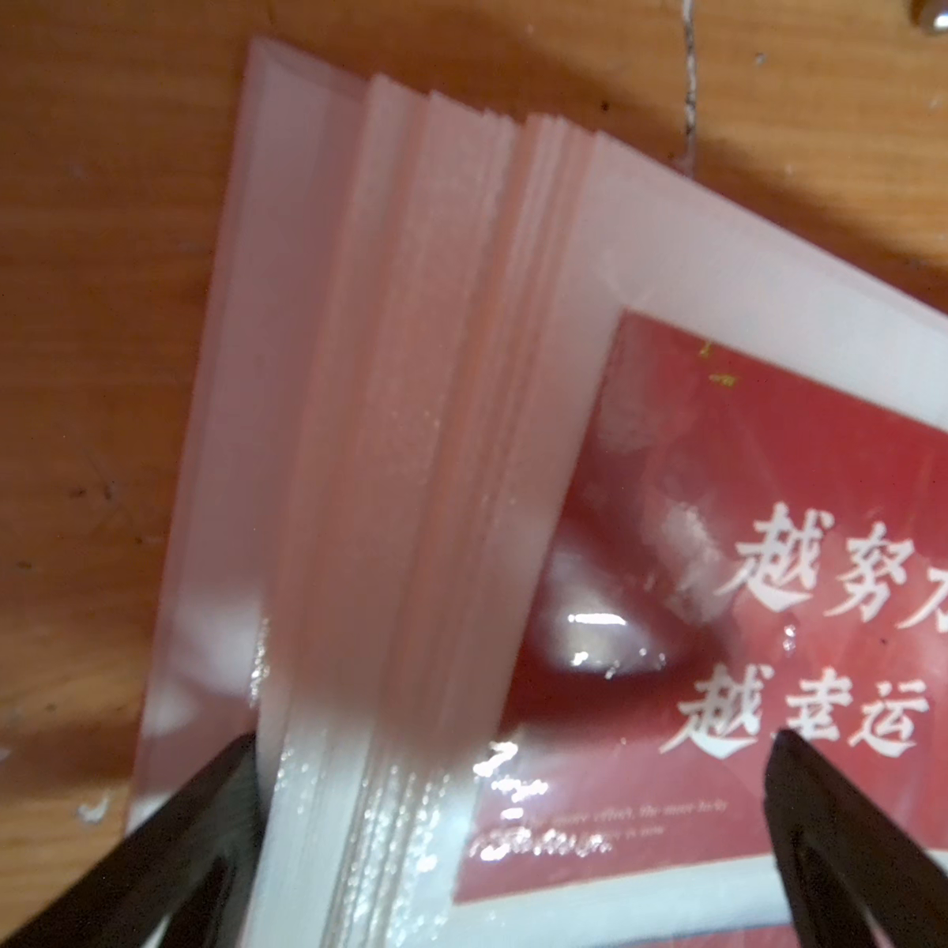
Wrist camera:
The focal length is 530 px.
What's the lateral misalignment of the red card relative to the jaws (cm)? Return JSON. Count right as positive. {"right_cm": 6.2}
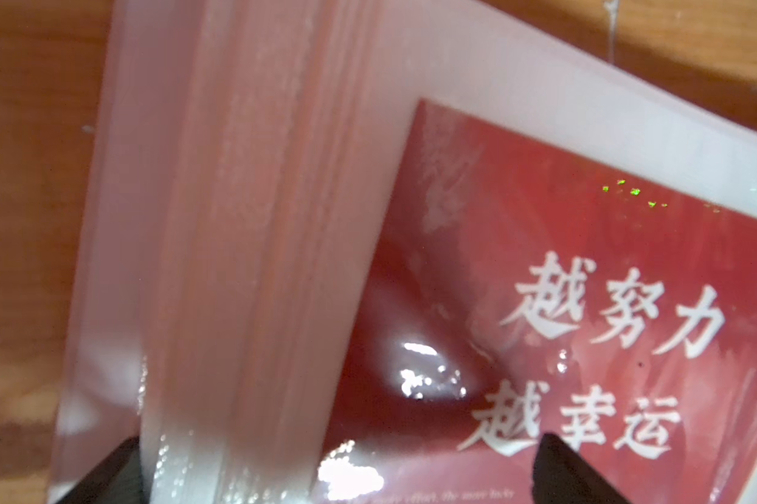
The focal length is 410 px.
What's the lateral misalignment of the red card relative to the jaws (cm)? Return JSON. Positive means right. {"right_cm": 6.1}
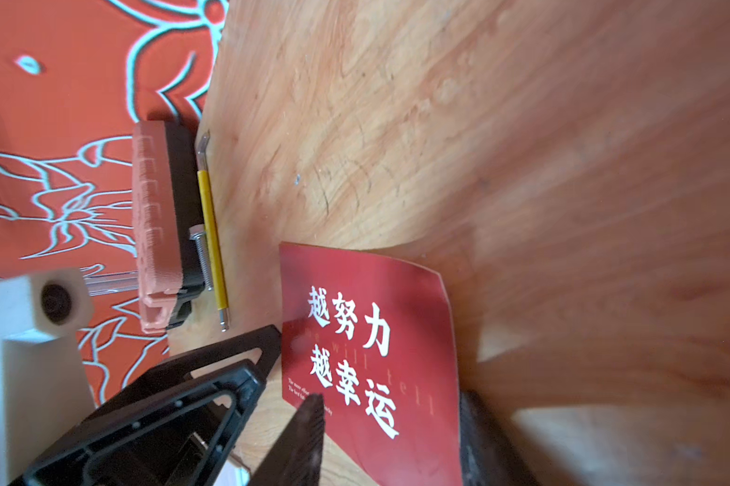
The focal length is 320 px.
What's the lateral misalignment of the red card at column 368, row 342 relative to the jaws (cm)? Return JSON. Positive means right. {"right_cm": -1.1}
